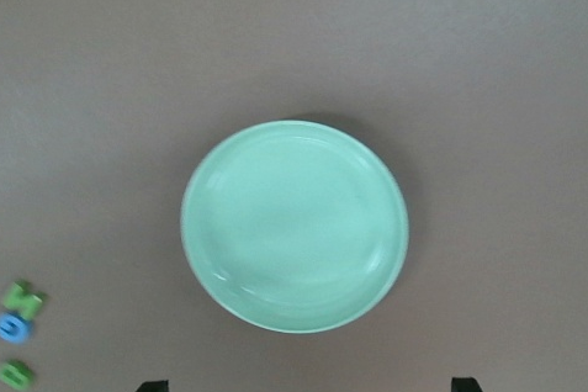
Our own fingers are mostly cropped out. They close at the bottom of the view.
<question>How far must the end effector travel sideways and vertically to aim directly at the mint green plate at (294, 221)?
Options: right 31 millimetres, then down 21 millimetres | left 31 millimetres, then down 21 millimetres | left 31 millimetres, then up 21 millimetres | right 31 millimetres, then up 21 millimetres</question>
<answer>left 31 millimetres, then up 21 millimetres</answer>
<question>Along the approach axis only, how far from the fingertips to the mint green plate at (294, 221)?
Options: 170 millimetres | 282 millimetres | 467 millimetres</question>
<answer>282 millimetres</answer>
